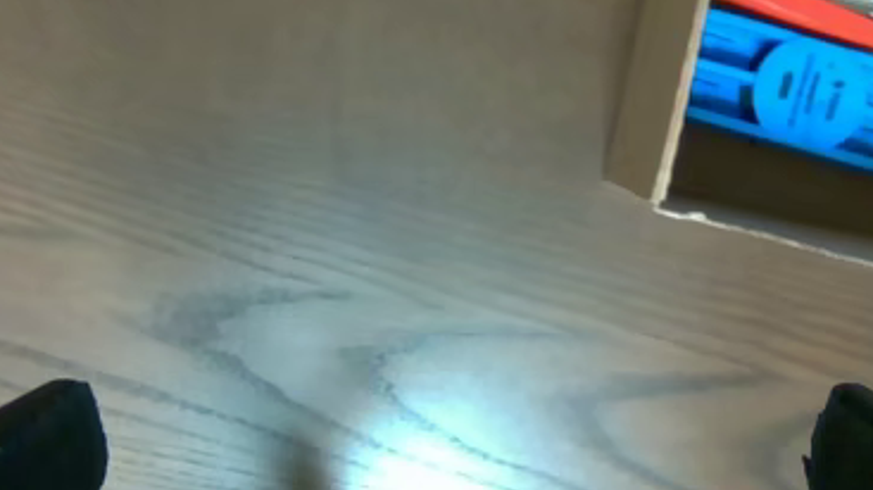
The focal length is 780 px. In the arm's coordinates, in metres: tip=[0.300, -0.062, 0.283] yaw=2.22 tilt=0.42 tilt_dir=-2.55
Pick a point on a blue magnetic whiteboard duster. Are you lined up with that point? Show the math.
Blue magnetic whiteboard duster: at (795, 91)
Spot straight below the gripper: (432, 197)
Offset right in the picture ≈ 0.167 m
Offset up in the picture ≈ 0.055 m
Picture right, in the arm's axes = (cos(yaw), sin(yaw)) = (cos(2.22), sin(2.22)) = (-0.605, 0.797)
Picture up, in the arm's axes = (-sin(yaw), cos(yaw)) = (-0.797, -0.605)
Move = offset right · picture right + offset up · picture up = 0.167 · (-0.605, 0.797) + 0.055 · (-0.797, -0.605) = (-0.145, 0.100) m
New position = tip + move = (0.300, -0.062) + (-0.145, 0.100) = (0.155, 0.038) m
Distance to move = √((-0.145)² + 0.100²) = 0.176 m
Lined up (within 0.02 m)? 0.176 ≥ 0.02, so no
